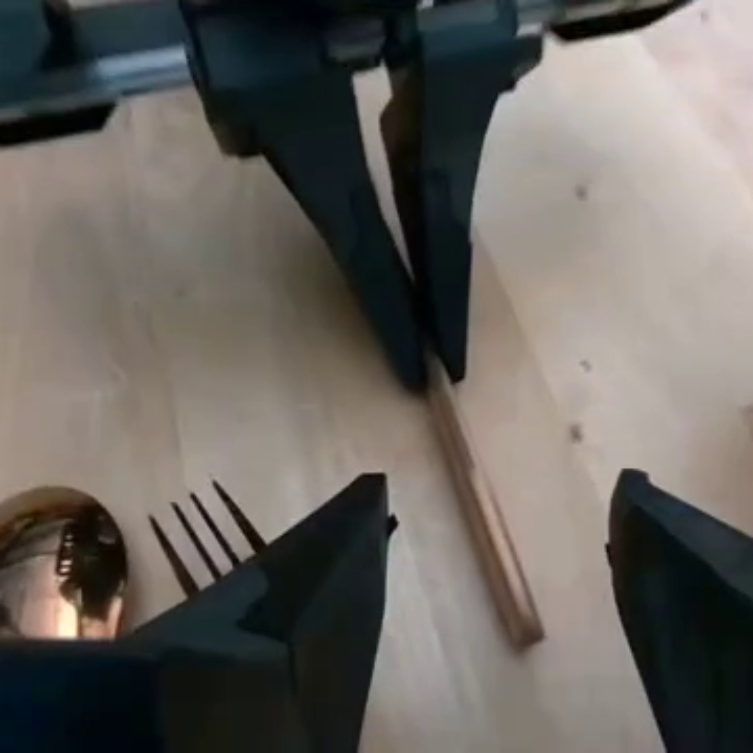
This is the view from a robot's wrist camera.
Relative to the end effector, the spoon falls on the left.
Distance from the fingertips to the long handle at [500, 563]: 2.0 inches.
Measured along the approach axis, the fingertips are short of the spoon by 0.9 inches.
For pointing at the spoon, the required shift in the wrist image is down.
